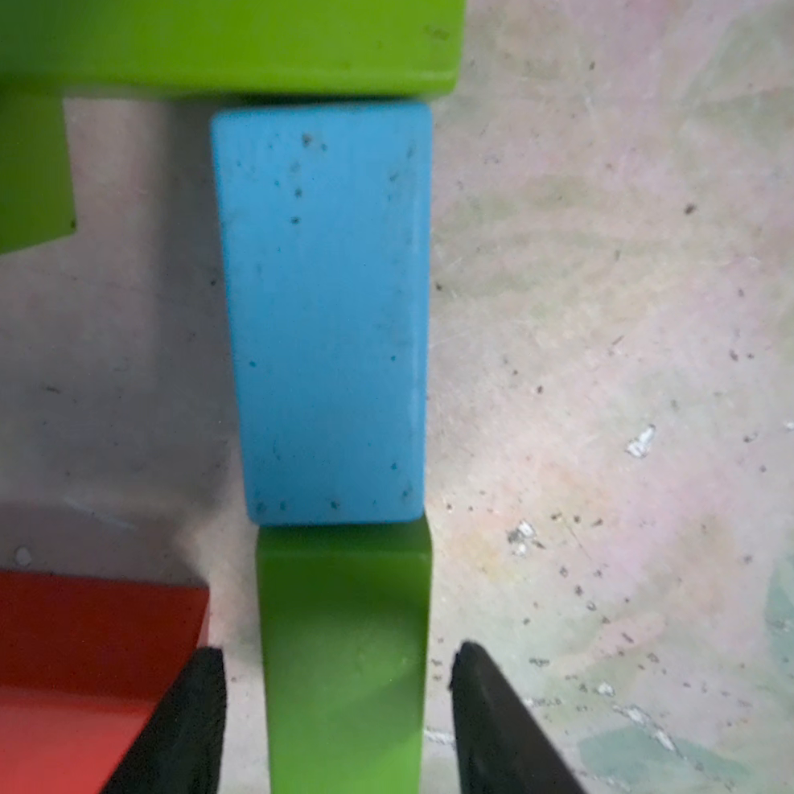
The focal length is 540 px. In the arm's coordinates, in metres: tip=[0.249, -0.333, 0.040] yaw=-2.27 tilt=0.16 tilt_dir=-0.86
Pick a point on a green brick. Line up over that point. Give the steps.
Green brick: pixel (343, 655)
Spot straight below the gripper: (340, 642)
Gap right in the picture: about 0.001 m
Gap up in the picture: about 0.002 m
Picture right, in the arm's axes = (cos(yaw), sin(yaw)) = (cos(-2.27), sin(-2.27)) = (-0.644, -0.765)
Picture up, in the arm's axes = (-sin(yaw), cos(yaw)) = (0.765, -0.644)
Move = gap right * picture right + gap up * picture up = 0.001 * (-0.644, -0.765) + 0.002 * (0.765, -0.644) = (0.001, -0.002) m
New position = tip + move = (0.249, -0.333) + (0.001, -0.002) = (0.250, -0.335) m
Distance to move = sqrt(0.001^2 + (-0.002)^2) = 0.002 m
Lined up to begin with (within 0.02 m)? 0.002 < 0.02, so yes
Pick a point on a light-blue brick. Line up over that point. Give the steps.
Light-blue brick: pixel (327, 313)
Spot straight below the gripper: (340, 642)
Gap right in the picture: about -0.001 m
Gap up in the picture: about 0.058 m
Picture right, in the arm's axes = (cos(yaw), sin(yaw)) = (cos(-2.27), sin(-2.27)) = (-0.644, -0.765)
Picture up, in the arm's axes = (-sin(yaw), cos(yaw)) = (0.765, -0.644)
Move = gap right * picture right + gap up * picture up = -0.001 * (-0.644, -0.765) + 0.058 * (0.765, -0.644) = (0.045, -0.037) m
New position = tip + move = (0.249, -0.333) + (0.045, -0.037) = (0.294, -0.370) m
Distance to move = sqrt(0.045^2 + (-0.037)^2) = 0.058 m
Lined up to begin with (within 0.02 m)? 0.058 >= 0.02, so no
